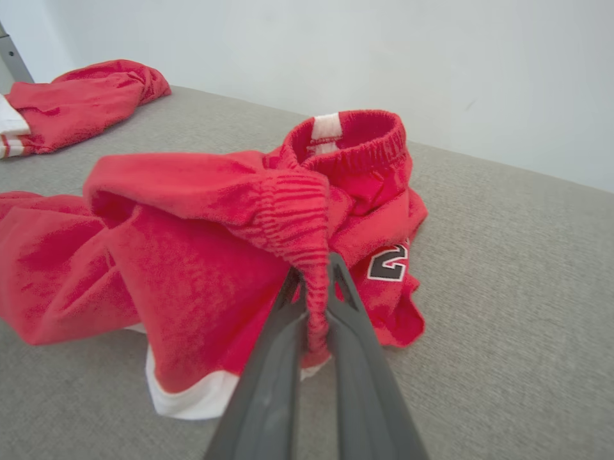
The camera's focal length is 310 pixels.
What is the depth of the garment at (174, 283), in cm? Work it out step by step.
Physical span ≈ 21.1 cm
Opposite edges: (1, 316), (412, 239)
Span in pixels = √((412 - 1)² + (316 - 239)²) = 418 px
Distance from the camera = focal length × physical span / span in pixels = 310 × 21.1 / 418 = 15.6 cm
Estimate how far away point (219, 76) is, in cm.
65.2
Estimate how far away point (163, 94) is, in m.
0.436
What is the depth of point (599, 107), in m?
0.379
